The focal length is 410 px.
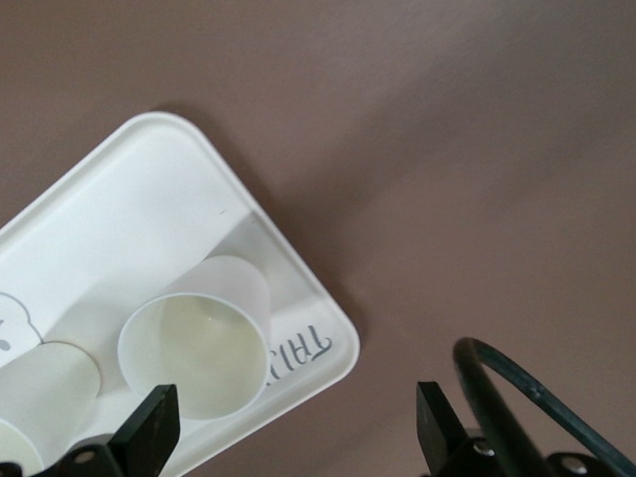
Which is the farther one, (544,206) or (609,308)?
(609,308)

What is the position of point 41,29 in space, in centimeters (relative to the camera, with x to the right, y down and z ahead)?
(-16.2, -12.2, 23.7)

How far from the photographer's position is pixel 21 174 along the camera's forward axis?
26.3 centimetres

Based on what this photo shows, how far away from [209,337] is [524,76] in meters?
0.27

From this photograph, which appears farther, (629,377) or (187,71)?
(629,377)

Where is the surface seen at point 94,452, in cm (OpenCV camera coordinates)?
(-5.9, 5.6, 10.6)

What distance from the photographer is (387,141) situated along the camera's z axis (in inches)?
10.04

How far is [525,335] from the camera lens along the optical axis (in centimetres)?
29.5

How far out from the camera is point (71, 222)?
0.27m

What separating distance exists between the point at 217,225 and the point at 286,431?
0.584ft

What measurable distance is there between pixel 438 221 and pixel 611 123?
0.400ft

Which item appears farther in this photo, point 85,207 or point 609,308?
point 609,308

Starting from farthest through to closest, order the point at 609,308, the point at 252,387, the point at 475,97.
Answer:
1. the point at 609,308
2. the point at 475,97
3. the point at 252,387

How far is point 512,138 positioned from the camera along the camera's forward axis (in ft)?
0.83

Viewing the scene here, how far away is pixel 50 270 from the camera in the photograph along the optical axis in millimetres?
280

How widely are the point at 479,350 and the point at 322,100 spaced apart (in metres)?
0.17

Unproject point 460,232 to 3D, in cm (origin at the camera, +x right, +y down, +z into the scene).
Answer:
(9.7, -0.4, 27.2)

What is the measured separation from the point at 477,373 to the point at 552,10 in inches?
9.08

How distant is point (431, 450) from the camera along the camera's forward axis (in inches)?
5.00

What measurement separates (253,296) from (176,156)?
0.10 m

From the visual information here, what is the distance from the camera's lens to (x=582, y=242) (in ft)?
0.90

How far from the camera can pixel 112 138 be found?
244mm

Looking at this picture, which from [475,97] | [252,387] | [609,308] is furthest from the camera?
[609,308]
